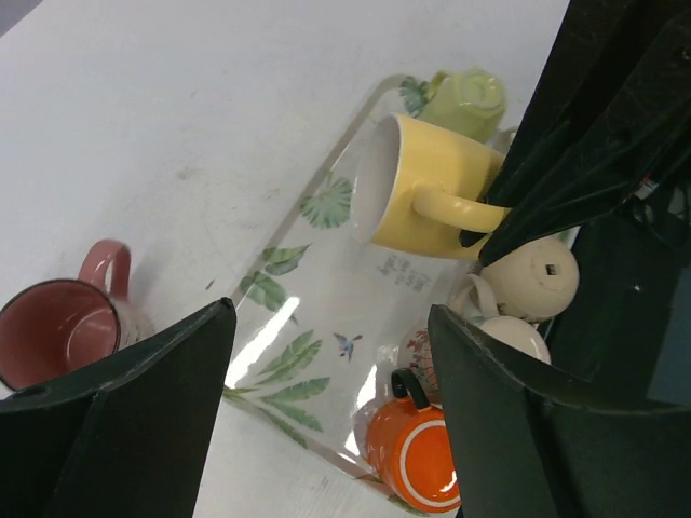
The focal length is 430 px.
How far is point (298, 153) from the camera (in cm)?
50.1
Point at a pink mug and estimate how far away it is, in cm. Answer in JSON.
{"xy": [63, 324], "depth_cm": 37.7}
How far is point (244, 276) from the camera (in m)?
0.45
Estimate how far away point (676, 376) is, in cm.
51.9
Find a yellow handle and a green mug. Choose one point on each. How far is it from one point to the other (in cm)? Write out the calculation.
Yellow handle: pixel (466, 215), depth: about 20.0 cm
Green mug: pixel (466, 101), depth: about 41.9 cm
Offset across the image: about 15.2 cm
Depth offset = 41.9 - 20.0 = 21.9 cm
Distance = sqrt(offset across the image^2 + depth offset^2) = sqrt(15.2^2 + 21.9^2) = 26.7 cm
